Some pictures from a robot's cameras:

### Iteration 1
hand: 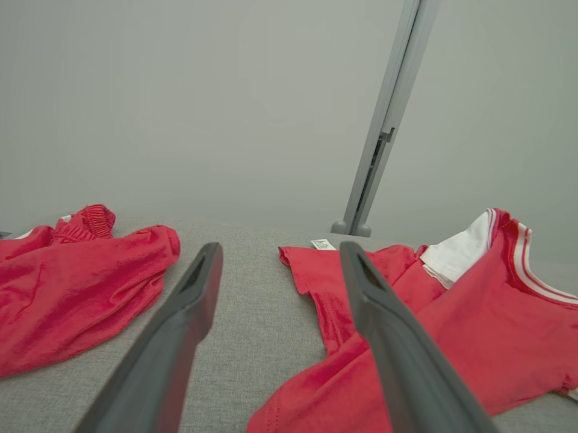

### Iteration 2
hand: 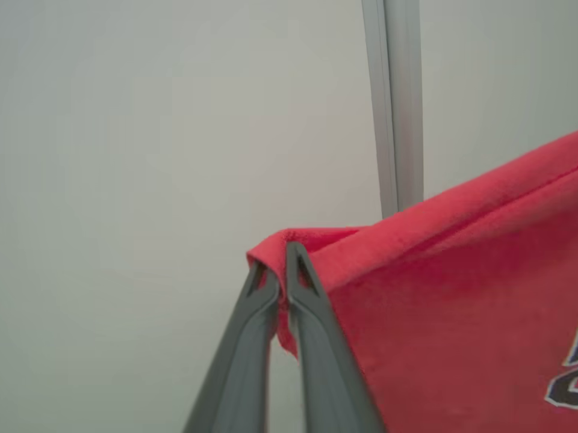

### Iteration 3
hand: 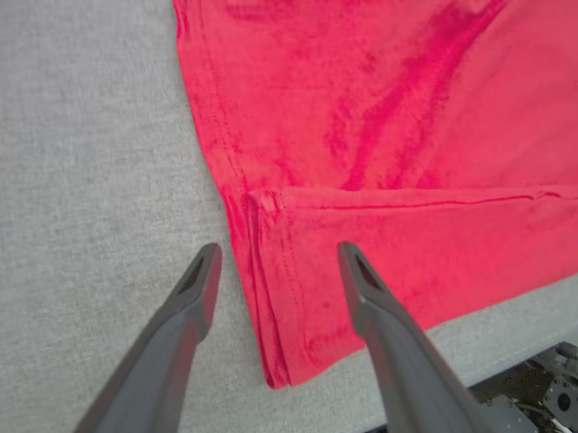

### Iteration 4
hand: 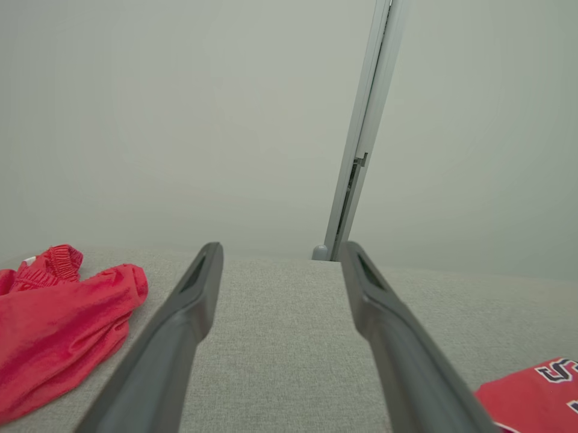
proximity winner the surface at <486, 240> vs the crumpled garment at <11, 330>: the crumpled garment at <11, 330>
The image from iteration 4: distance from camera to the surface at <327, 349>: 11.3 inches
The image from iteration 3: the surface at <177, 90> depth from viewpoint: 6.2 inches
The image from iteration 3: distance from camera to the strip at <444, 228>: 6.6 inches
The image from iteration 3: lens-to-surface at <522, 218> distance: 7.1 inches
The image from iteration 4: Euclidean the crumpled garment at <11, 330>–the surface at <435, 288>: 18.6 inches
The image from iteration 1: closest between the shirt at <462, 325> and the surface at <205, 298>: the surface at <205, 298>
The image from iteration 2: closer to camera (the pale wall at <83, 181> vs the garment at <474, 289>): the garment
